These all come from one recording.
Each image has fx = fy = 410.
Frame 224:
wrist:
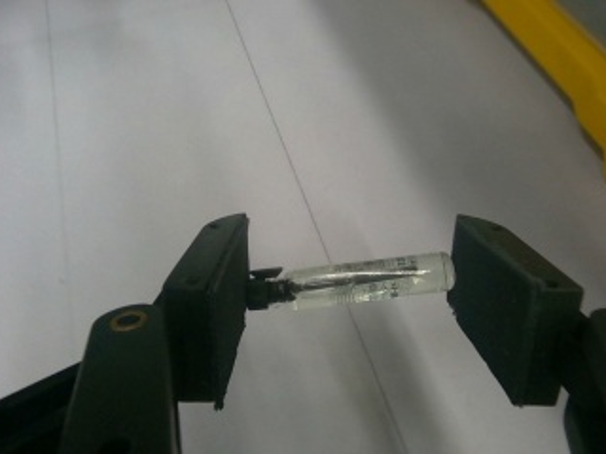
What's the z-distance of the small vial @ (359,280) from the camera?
8.4 centimetres

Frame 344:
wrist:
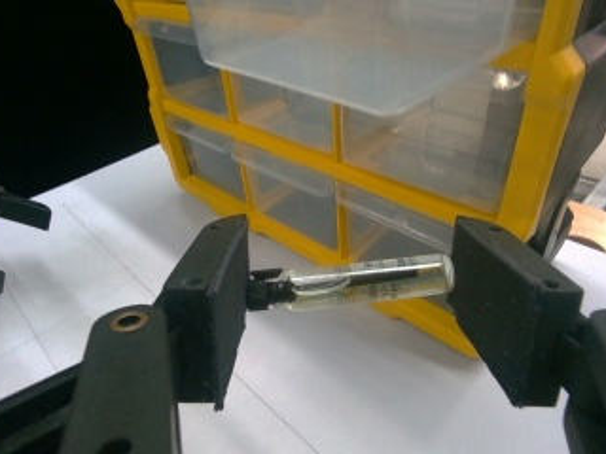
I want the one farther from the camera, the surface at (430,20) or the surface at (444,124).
The surface at (444,124)

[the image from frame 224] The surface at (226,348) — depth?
7.5 centimetres

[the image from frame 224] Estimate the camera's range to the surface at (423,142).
17.2 centimetres

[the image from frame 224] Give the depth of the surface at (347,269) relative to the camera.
8.6 centimetres

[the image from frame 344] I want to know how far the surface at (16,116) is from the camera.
108.0 centimetres

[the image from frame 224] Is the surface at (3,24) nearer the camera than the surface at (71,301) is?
Nope

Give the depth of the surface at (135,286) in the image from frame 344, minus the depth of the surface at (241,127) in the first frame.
21.0 centimetres

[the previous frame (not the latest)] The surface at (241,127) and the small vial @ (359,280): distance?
11.7 centimetres

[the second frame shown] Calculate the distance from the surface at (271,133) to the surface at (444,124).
16.0 centimetres

